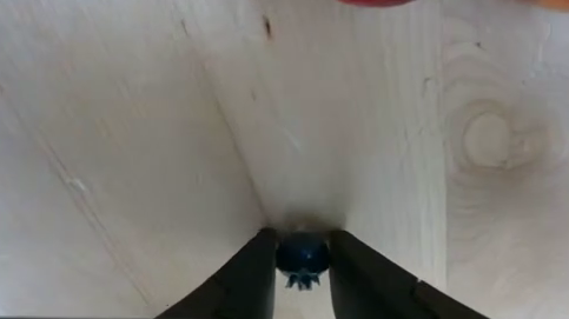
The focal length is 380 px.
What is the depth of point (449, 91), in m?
0.086
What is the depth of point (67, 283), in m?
0.117
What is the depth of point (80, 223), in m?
0.104
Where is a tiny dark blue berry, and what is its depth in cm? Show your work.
Location: (300, 254)
Opposite edges: (302, 232), (302, 290)
Size in pixels = 290 - 232 = 58 px
Real size ≈ 1.7 cm
Depth = focal length · real size / size in pixels = 380 · 1.7 / 58 = 11.1 cm
